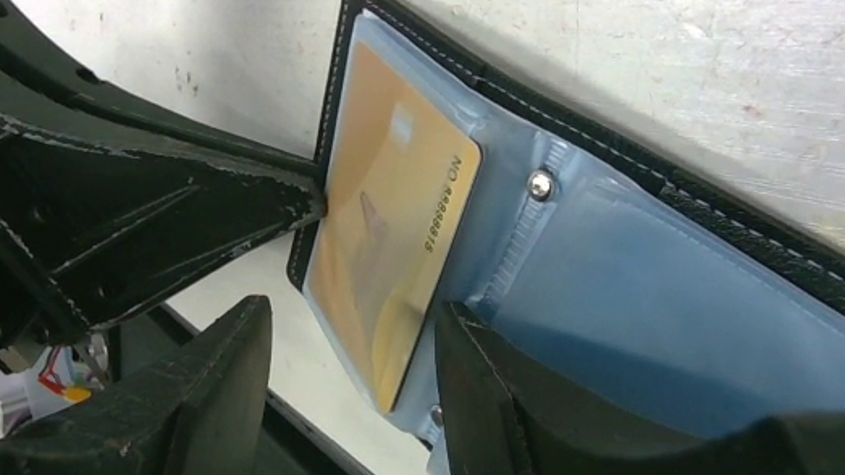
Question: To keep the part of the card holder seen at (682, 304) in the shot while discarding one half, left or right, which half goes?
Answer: left

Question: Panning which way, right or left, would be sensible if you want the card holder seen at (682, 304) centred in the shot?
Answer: right

